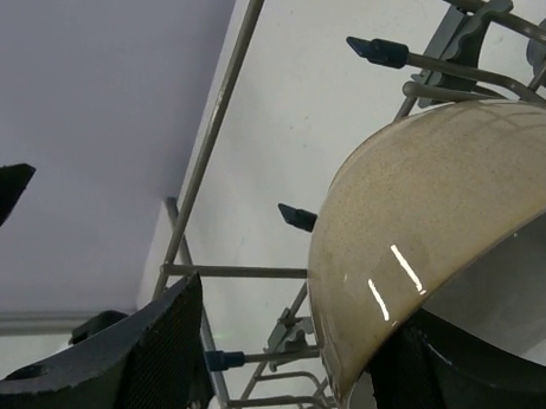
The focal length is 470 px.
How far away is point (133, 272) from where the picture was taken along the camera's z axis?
0.926 metres

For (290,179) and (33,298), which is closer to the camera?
(290,179)

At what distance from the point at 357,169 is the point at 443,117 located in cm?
2.6

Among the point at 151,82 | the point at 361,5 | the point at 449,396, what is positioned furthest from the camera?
the point at 151,82

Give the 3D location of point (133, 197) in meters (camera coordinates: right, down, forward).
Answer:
(-0.243, -0.011, 0.820)

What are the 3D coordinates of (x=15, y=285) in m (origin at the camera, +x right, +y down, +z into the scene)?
(-0.468, 0.148, 0.853)

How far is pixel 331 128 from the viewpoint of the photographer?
1.275 feet

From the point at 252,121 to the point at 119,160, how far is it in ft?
1.050

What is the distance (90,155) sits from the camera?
2.446 feet

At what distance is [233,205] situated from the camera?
571 mm

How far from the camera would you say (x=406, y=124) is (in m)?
0.129

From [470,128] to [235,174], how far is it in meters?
0.475

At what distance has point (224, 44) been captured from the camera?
0.655m

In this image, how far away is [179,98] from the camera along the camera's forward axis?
73.2cm

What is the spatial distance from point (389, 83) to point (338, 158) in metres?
0.075

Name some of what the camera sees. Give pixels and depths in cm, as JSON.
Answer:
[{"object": "tilted beige bowl", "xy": [455, 216], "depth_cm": 9.3}]

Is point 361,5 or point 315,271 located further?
point 361,5

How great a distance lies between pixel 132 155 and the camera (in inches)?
30.23
